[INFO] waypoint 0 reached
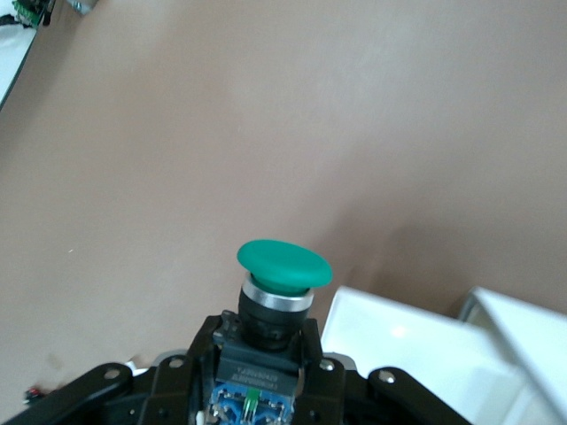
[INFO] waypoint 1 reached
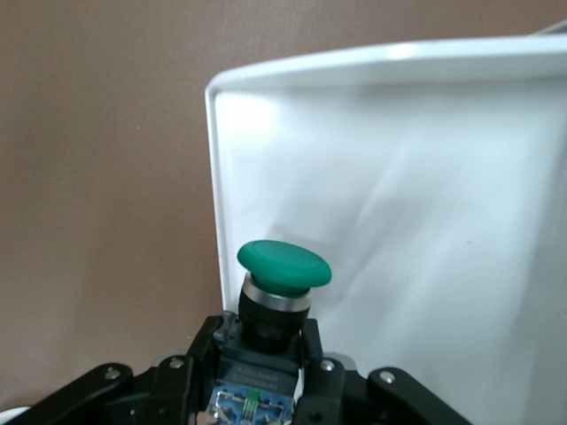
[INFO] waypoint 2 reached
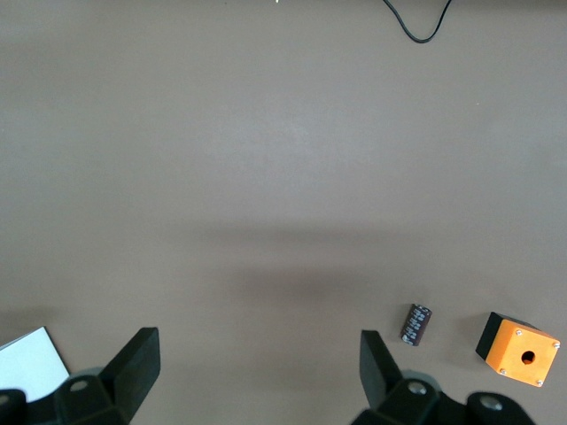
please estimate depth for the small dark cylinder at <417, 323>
approx. 55.3 cm
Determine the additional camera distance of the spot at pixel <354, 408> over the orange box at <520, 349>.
approx. 8.0 cm
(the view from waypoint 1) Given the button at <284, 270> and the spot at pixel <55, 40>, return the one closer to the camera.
the button at <284, 270>
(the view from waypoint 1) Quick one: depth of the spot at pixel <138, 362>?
approx. 30.7 cm
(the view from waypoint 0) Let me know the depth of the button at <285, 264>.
approx. 13.6 cm
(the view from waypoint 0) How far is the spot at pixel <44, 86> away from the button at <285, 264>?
approx. 49.7 cm
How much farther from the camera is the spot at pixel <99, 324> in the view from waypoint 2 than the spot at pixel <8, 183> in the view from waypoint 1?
31.9 cm
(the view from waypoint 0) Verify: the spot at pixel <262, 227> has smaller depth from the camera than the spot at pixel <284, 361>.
no
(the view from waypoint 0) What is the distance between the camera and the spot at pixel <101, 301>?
approx. 52.6 cm
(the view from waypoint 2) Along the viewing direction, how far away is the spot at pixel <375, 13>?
approx. 52.4 cm
